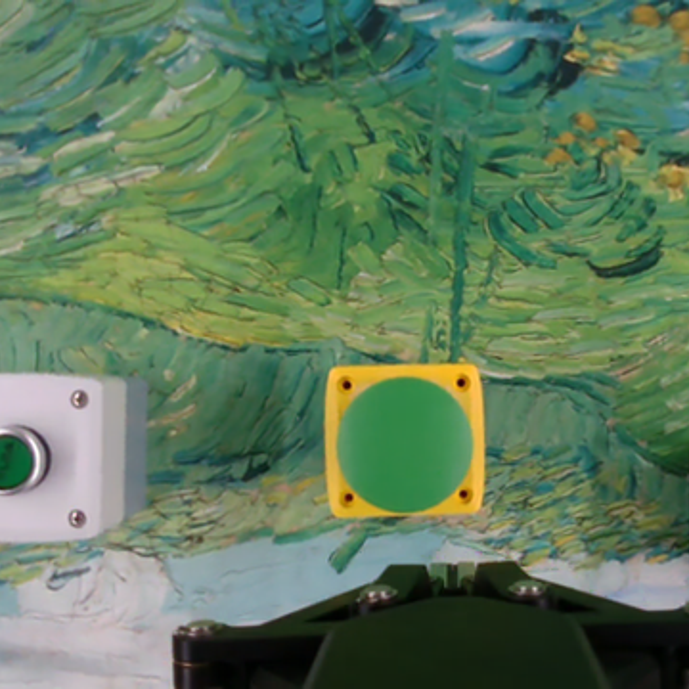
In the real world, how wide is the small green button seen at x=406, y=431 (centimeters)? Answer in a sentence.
It's about 5.9 centimetres across.

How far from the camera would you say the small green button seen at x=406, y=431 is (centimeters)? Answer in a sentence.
I'd estimate 38.3 centimetres.

